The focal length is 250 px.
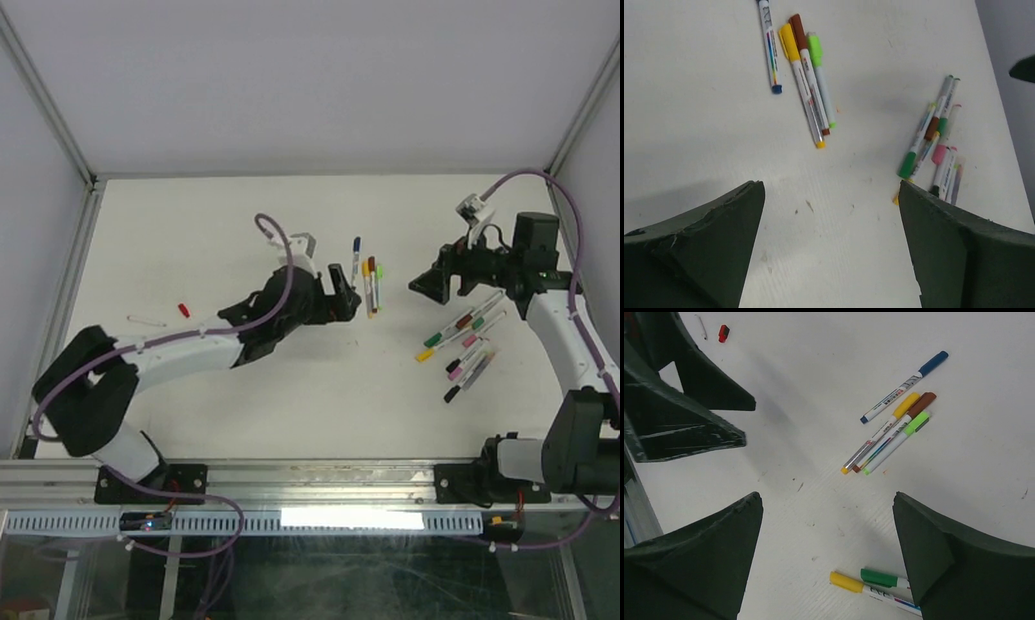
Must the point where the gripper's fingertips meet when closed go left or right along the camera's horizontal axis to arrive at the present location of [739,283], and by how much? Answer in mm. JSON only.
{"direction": "left", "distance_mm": 41}

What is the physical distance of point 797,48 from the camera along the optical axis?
0.28m

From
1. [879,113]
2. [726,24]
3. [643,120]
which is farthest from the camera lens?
[879,113]

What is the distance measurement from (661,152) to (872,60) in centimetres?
27.4

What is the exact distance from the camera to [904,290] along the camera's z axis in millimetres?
322

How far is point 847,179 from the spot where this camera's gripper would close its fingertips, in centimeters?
15.2

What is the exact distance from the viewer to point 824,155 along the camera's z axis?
11.33 inches

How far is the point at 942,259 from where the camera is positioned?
0.292 ft

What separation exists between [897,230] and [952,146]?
0.599 ft

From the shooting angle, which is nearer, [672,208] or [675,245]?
[675,245]

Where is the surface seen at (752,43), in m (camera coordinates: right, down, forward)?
(-0.080, -0.117, 0.260)

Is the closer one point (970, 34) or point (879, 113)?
point (879, 113)

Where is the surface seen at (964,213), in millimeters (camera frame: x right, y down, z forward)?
(50, 21, 93)

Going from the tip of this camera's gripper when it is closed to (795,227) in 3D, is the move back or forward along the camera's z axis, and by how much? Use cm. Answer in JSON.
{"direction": "forward", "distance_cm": 11.0}

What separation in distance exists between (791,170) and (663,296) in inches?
7.82

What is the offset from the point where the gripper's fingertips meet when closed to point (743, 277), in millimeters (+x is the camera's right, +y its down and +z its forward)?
(-41, 39, -31)

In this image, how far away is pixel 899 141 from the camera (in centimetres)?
35.2

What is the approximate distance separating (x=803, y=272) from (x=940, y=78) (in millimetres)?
366

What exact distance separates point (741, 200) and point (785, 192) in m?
0.14

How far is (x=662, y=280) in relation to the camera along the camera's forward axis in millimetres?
64

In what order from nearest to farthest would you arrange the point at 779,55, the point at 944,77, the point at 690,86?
the point at 690,86, the point at 779,55, the point at 944,77

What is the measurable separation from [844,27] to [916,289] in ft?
1.18

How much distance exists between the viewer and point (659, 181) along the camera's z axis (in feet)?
0.67

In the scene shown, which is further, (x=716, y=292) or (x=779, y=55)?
(x=779, y=55)

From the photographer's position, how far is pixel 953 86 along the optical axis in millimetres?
422

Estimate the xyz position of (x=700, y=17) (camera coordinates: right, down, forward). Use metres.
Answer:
(-0.123, -0.133, 0.237)

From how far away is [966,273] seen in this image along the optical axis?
0.239ft
